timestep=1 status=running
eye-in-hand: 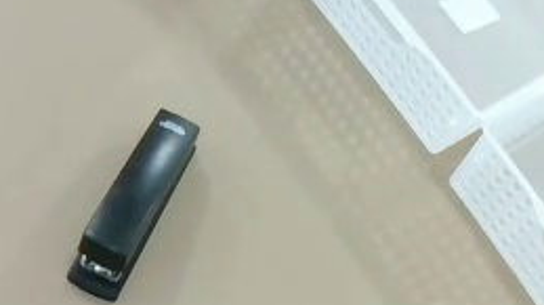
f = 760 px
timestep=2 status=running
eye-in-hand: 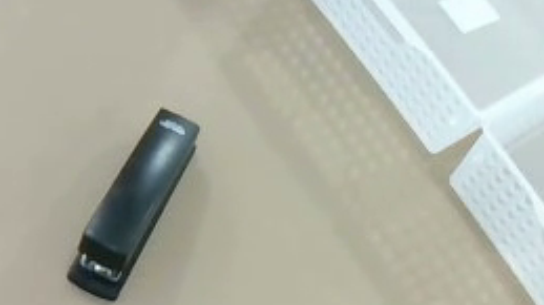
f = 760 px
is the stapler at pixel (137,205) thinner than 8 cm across Yes
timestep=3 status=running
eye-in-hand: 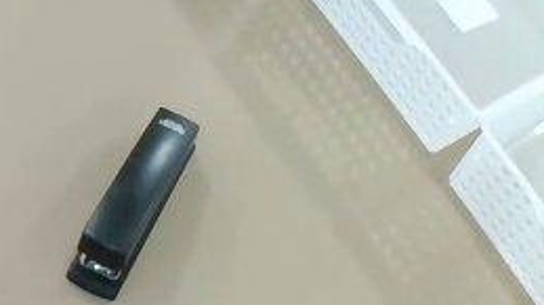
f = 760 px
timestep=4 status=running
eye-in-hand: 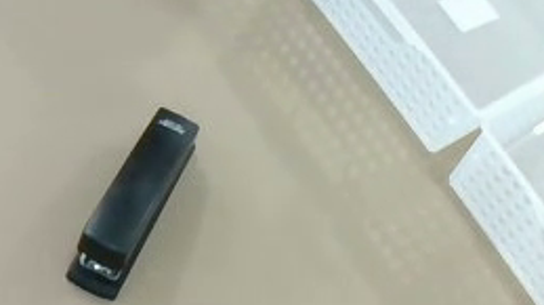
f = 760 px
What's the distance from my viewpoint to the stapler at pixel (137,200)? 42.1 cm
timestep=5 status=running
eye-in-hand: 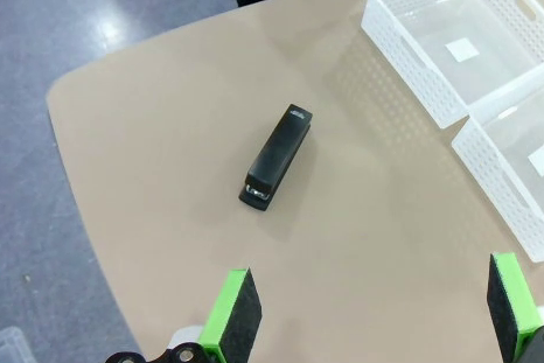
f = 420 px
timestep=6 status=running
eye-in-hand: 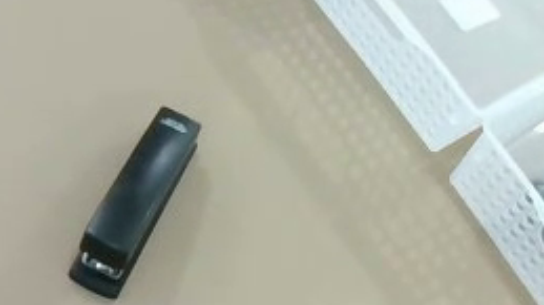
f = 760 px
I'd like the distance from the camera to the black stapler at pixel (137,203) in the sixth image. 42.0 cm
